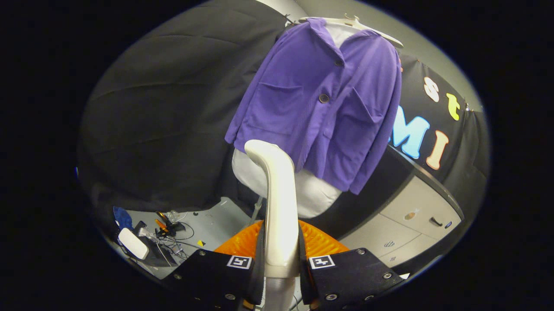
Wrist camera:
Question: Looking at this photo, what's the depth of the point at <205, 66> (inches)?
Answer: Roughly 20.5 inches from the viewpoint.

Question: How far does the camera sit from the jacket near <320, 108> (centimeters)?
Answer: The jacket near <320, 108> sits about 25.4 centimeters away.

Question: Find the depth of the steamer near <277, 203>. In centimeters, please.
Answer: Close to 12.8 centimeters.

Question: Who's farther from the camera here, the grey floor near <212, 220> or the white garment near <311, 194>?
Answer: The grey floor lies farther out.

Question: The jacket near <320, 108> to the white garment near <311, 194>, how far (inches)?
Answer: Just about 8.4 inches.

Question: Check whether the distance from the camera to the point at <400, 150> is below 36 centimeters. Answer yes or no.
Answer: no

